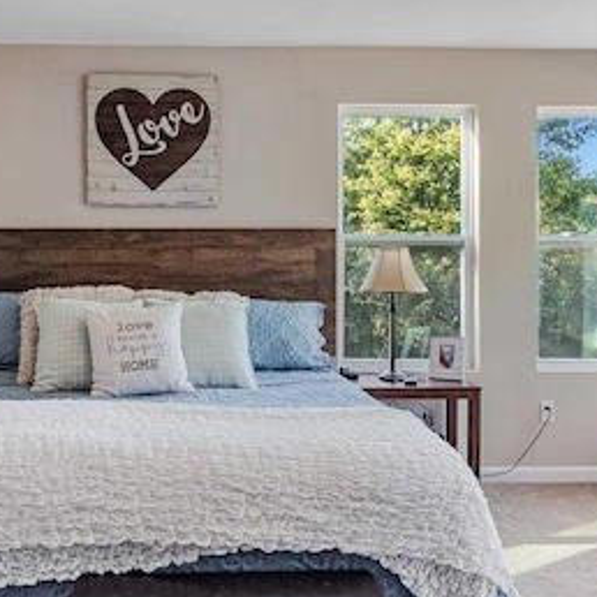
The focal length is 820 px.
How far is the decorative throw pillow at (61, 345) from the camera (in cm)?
315.4
